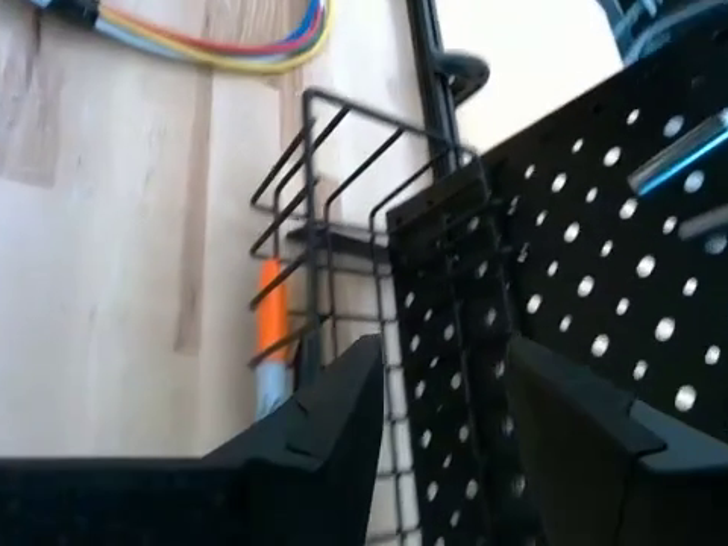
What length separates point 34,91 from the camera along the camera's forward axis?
0.223 metres

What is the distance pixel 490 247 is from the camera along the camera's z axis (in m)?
0.241

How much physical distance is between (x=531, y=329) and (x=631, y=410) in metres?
0.155

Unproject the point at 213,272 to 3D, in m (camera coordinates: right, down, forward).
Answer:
(-0.073, 0.000, 0.247)

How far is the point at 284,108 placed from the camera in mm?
317

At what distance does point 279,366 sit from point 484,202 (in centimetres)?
12.7

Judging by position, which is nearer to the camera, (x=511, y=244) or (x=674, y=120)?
(x=674, y=120)

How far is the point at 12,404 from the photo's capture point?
181mm

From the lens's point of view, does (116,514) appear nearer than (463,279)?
Yes

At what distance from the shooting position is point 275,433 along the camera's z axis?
65 millimetres

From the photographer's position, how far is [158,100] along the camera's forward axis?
261 mm

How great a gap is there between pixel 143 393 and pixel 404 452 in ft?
0.432

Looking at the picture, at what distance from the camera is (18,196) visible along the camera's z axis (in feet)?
0.674

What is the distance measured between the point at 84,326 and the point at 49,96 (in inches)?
4.15

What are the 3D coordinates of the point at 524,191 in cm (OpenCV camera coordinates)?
(7.7, -3.9, 23.1)

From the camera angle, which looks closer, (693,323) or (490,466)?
(693,323)

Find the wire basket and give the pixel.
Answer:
(320,205)

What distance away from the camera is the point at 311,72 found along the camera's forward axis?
0.347 m
